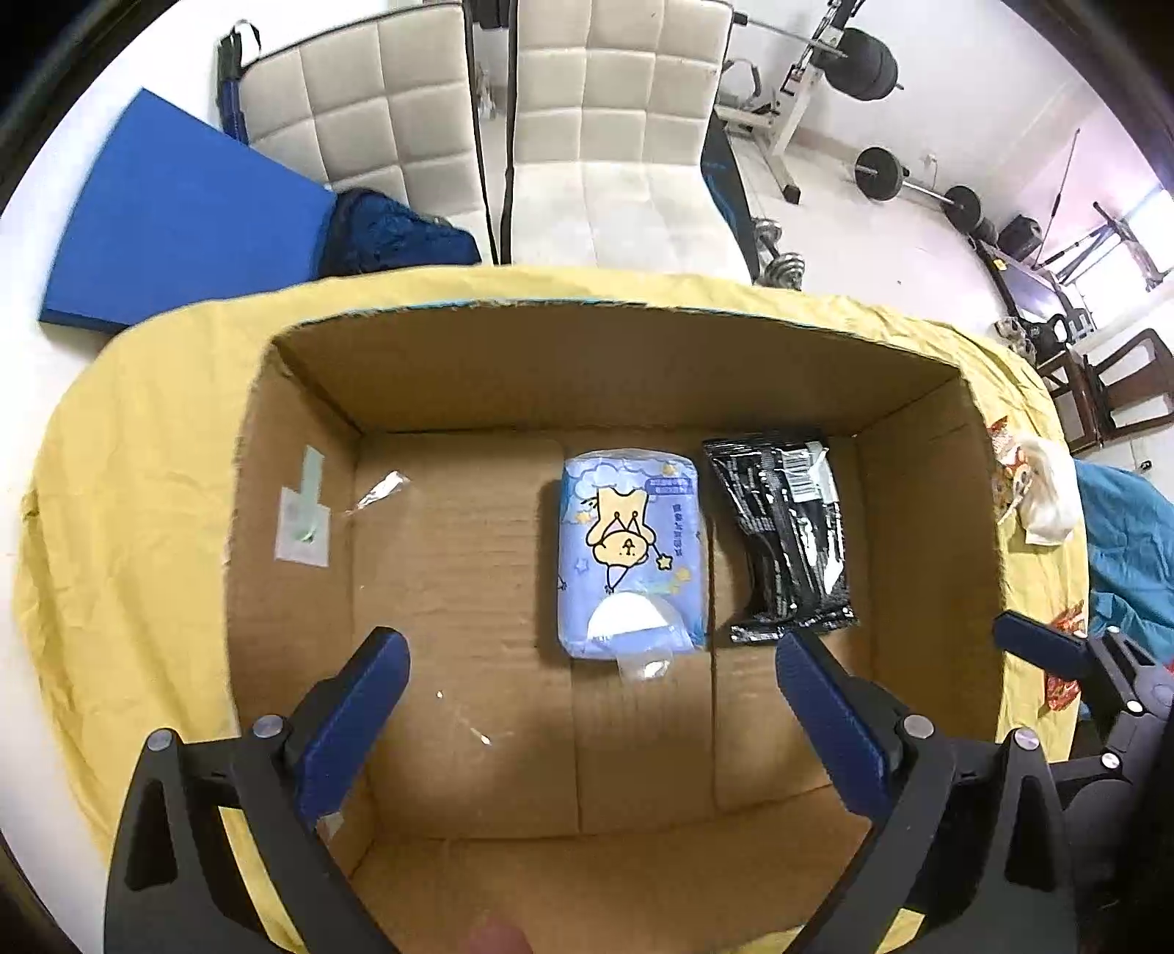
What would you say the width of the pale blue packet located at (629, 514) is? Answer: About 7.2 cm
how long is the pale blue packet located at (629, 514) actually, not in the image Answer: About 10.4 cm
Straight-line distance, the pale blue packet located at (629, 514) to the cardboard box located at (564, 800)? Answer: About 16.8 cm
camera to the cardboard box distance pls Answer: About 21.3 cm
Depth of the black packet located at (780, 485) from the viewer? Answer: About 24.4 cm
